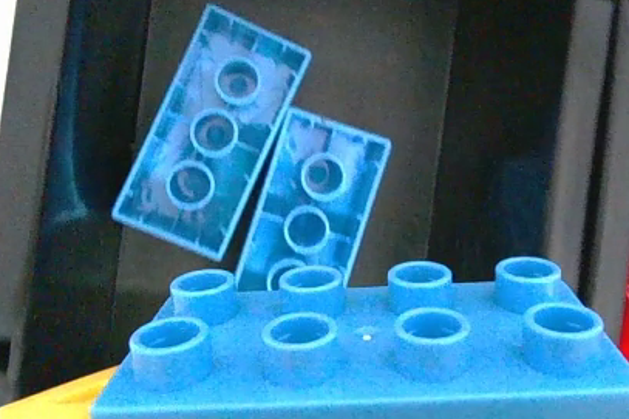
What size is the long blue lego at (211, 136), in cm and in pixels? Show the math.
Real size ≈ 6.3 cm
Edge pixels: (164, 239), (261, 30)
Apparent size = √((261 − 164)² + (239 − 30)²) = 230 px
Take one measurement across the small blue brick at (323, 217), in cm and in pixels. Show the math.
Real size ≈ 3.1 cm
Edge pixels: (259, 196), (364, 230)
Apparent size = √((364 − 259)² + (230 − 196)²) = 110 px
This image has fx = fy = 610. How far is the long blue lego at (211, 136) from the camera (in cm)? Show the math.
Depth = focal length × real size / apparent size = 610 × 6.3 / 230 = 16.7 cm
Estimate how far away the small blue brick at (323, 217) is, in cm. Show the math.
Depth = focal length × real size / apparent size = 610 × 3.1 / 110 = 17.2 cm
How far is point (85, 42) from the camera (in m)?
0.124
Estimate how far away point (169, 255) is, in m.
0.189
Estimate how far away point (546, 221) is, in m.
0.132
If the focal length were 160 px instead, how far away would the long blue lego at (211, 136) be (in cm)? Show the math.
Depth = focal length × real size / apparent size = 160 × 6.3 / 230 = 4.4 cm
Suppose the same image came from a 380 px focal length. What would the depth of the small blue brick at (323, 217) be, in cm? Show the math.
Depth = focal length × real size / apparent size = 380 × 3.1 / 110 = 10.7 cm
